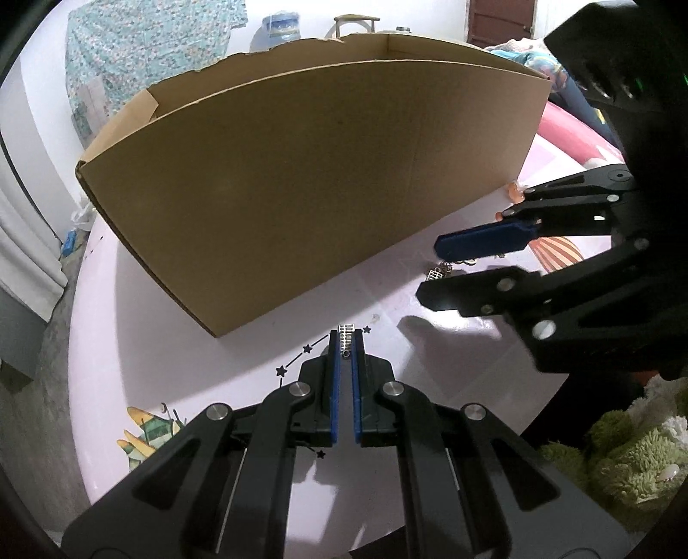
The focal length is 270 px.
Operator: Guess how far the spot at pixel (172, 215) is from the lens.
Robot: About 7.0 cm.
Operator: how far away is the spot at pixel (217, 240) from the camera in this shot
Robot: The camera is 8.8 cm from the spot at pixel (217, 240).
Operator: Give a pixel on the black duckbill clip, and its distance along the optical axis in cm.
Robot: There isn't a black duckbill clip in this view.
